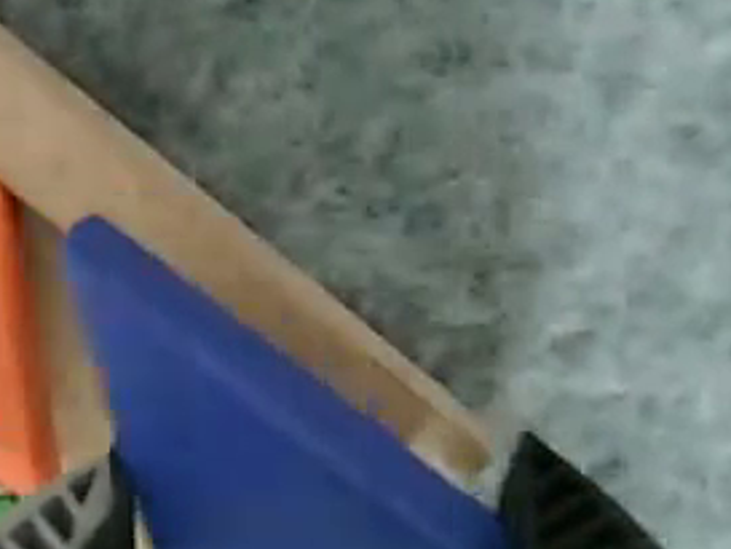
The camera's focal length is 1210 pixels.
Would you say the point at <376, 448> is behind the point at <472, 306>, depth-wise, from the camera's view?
no

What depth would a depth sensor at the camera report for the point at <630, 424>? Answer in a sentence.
Its depth is about 15.8 centimeters.

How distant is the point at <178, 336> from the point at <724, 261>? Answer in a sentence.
It comes to 7.5 centimeters.

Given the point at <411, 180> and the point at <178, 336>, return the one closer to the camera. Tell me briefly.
the point at <178, 336>

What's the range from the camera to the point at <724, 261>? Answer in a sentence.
I'd say 15.1 centimeters.

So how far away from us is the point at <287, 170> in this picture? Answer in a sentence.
The depth is 14.4 centimeters.

